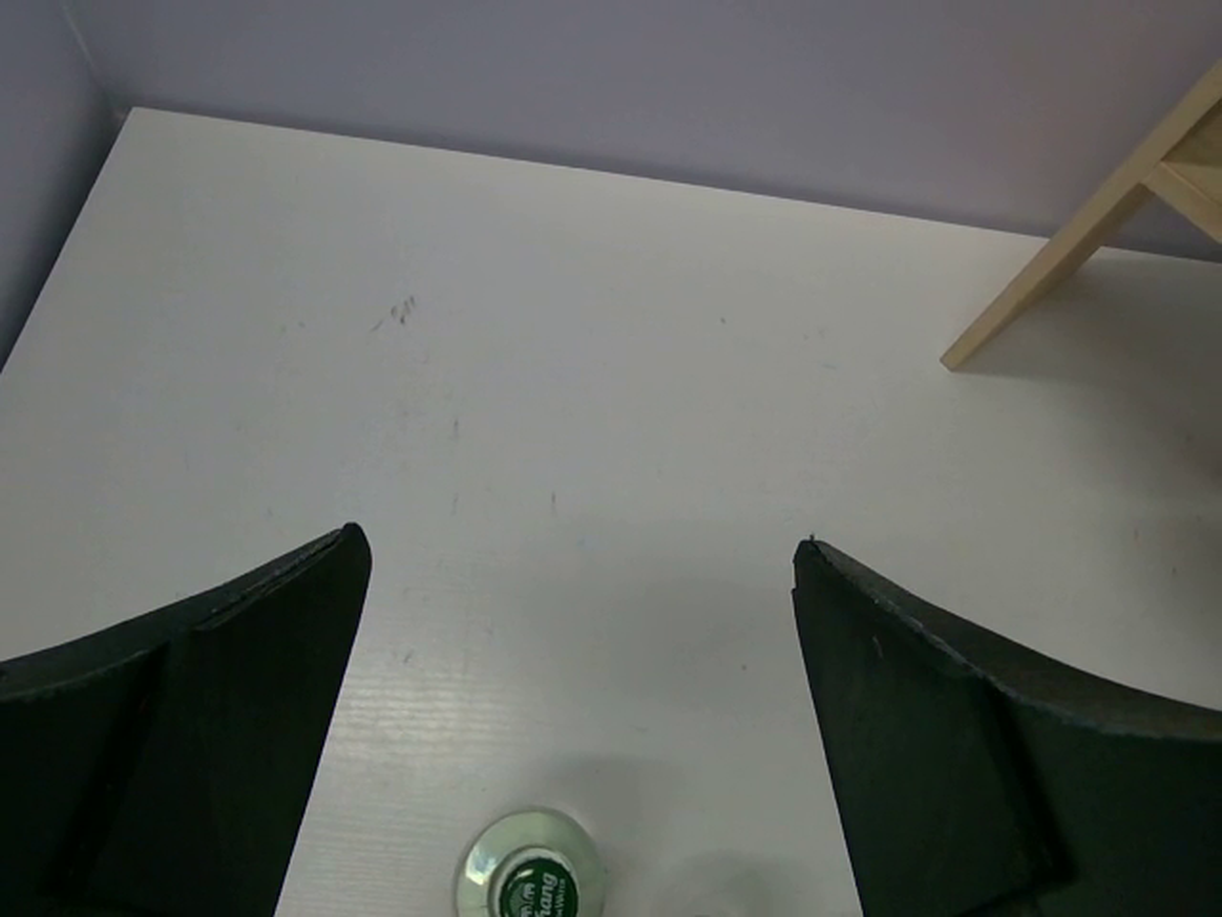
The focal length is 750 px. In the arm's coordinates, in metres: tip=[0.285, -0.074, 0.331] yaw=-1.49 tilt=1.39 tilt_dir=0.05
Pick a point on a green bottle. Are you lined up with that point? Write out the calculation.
Green bottle: pixel (531, 868)
Where the gripper would land if lowered vertically: (505, 760)
Gap right in the image ≈ 0.006 m
Gap up in the image ≈ -0.055 m
Image right, in the arm's axes = (cos(yaw), sin(yaw)) = (cos(-1.49), sin(-1.49)) = (0.081, -0.997)
Image up, in the arm's axes = (-sin(yaw), cos(yaw)) = (0.997, 0.081)
Move = gap right × image right + gap up × image up = 0.006 × (0.081, -0.997) + (-0.055) × (0.997, 0.081) = (-0.054, -0.010) m
Target = tip + move = (0.285, -0.074) + (-0.054, -0.010) = (0.231, -0.084) m
Distance to move = √((-0.054)² + (-0.010)²) = 0.055 m
Lined up (within 0.02 m)? 0.055 ≥ 0.02, so no
